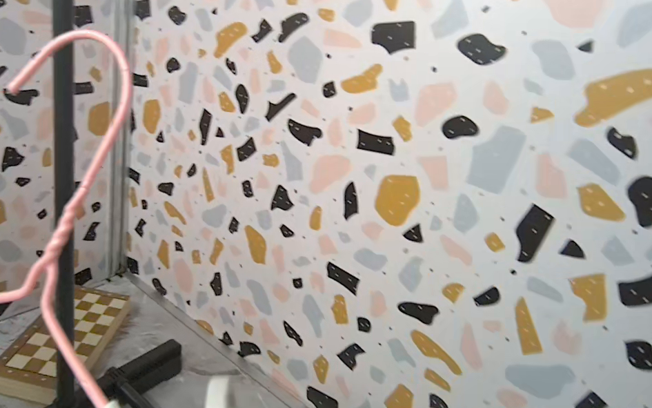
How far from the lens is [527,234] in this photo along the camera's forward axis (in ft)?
1.792

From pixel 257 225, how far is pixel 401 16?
0.358 metres

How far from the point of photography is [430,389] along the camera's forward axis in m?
0.635

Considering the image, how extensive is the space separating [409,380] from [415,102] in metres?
0.332

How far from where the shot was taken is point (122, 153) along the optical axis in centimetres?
89.5

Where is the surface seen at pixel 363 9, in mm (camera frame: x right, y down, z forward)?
(43, -229, 594)

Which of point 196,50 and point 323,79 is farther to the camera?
point 196,50

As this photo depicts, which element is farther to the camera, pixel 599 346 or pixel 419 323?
pixel 419 323

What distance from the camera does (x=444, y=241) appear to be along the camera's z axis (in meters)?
0.593

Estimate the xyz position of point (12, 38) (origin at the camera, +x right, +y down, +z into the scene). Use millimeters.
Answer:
(-523, -259, 676)

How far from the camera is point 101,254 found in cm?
93.6

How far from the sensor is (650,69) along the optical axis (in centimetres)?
47.1

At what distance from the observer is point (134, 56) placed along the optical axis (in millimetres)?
839

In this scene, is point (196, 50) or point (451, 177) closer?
point (451, 177)

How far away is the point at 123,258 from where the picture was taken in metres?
0.960

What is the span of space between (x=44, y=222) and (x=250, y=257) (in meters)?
0.421

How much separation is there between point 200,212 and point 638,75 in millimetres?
618

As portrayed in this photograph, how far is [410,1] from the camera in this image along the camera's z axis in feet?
1.850

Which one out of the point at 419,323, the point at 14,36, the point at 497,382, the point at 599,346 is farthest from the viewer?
the point at 14,36

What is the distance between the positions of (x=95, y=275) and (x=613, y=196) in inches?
35.12

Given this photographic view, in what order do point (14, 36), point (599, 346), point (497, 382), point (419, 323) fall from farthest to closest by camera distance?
1. point (14, 36)
2. point (419, 323)
3. point (497, 382)
4. point (599, 346)

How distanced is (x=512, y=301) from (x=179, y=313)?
0.583 metres

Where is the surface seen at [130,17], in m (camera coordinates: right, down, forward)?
(-0.373, -0.333, 0.815)
